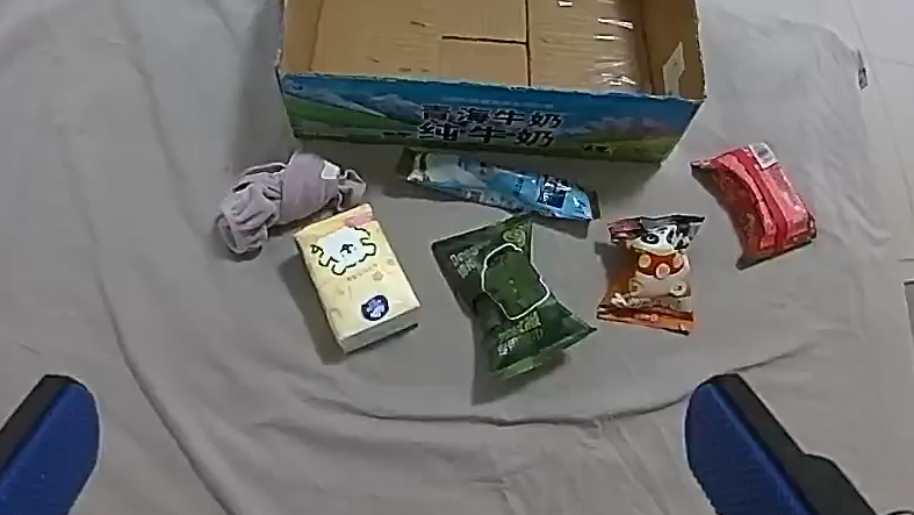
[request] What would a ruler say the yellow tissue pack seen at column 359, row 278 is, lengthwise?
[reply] It's about 9.8 cm long.
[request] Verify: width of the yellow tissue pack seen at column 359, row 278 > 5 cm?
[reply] yes
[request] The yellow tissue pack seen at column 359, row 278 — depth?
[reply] The yellow tissue pack seen at column 359, row 278 sits about 50.7 cm away.
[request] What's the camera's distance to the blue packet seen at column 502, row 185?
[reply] Roughly 56.5 cm from the viewpoint.
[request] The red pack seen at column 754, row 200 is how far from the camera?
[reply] Roughly 55.0 cm from the viewpoint.
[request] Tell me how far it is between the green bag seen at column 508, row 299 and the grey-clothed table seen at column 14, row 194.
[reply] Straight line: 42.5 cm.
